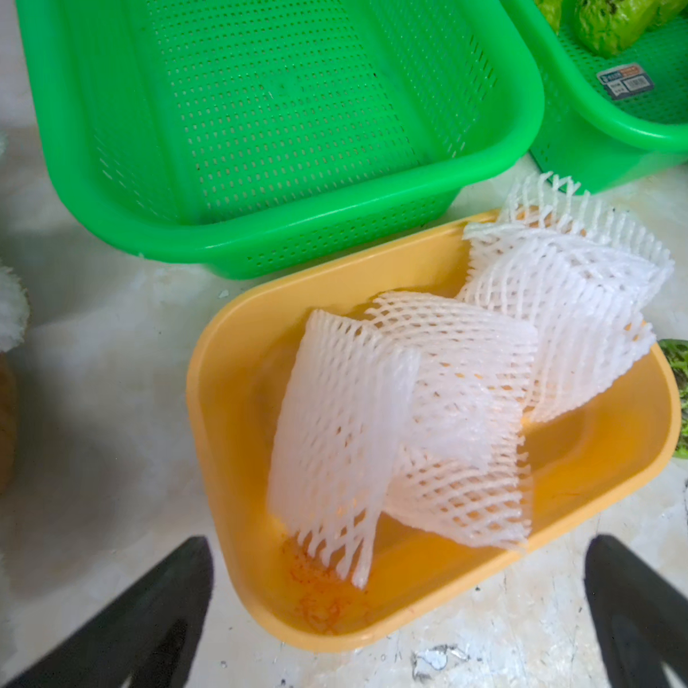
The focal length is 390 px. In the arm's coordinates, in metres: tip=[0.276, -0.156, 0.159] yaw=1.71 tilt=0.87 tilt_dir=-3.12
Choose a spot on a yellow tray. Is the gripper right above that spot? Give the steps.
Yellow tray: pixel (604, 448)
Where the gripper would land: (373, 537)
Gap right in the picture ≈ 0.145 m
Gap up in the picture ≈ 0.043 m
Picture right, in the arm's axes = (cos(yaw), sin(yaw)) = (cos(1.71), sin(1.71)) = (-0.139, 0.990)
Picture up, in the arm's axes = (-sin(yaw), cos(yaw)) = (-0.990, -0.139)
Move = gap right × picture right + gap up × picture up = 0.145 × (-0.139, 0.990) + 0.043 × (-0.990, -0.139) = (-0.063, 0.138) m
New position = tip + move = (0.276, -0.156) + (-0.063, 0.138) = (0.213, -0.018) m
Distance to move = √((-0.063)² + 0.138²) = 0.152 m
Lined up (within 0.02 m)? 0.152 ≥ 0.02, so no
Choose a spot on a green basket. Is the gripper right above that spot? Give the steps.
Green basket: pixel (260, 135)
Where the gripper would land: (373, 537)
Gap right in the picture ≈ -0.092 m
Gap up in the picture ≈ 0.272 m
Picture right, in the arm's axes = (cos(yaw), sin(yaw)) = (cos(1.71), sin(1.71)) = (-0.139, 0.990)
Picture up, in the arm's axes = (-sin(yaw), cos(yaw)) = (-0.990, -0.139)
Move = gap right × picture right + gap up × picture up = -0.092 × (-0.139, 0.990) + 0.272 × (-0.990, -0.139) = (-0.256, -0.129) m
New position = tip + move = (0.276, -0.156) + (-0.256, -0.129) = (0.020, -0.285) m
Distance to move = √((-0.256)² + (-0.129)²) = 0.287 m
Lined up (within 0.02 m)? 0.287 ≥ 0.02, so no
